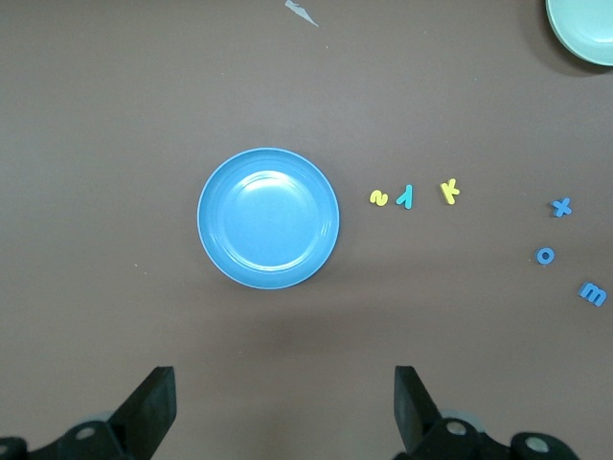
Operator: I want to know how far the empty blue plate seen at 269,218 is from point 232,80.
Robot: 20.1cm.
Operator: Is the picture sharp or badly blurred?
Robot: Fairly sharp
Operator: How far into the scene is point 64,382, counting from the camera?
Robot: 56.9cm.
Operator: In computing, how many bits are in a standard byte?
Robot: Eight
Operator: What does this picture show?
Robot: It shows a plate and some small colourful letter-shaped pieces on a plain surface, with dark gripper parts at the bottom edge.
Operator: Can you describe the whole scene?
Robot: A plain grey-brown surface holds a round blue plate and a scattering of small yellow and blue letter shapes to its right. Part of a pale turquoise dish shows in the top right corner, and a small pale scrap lies near the top edge. Two dark gripper fingers reach in from the bottom.
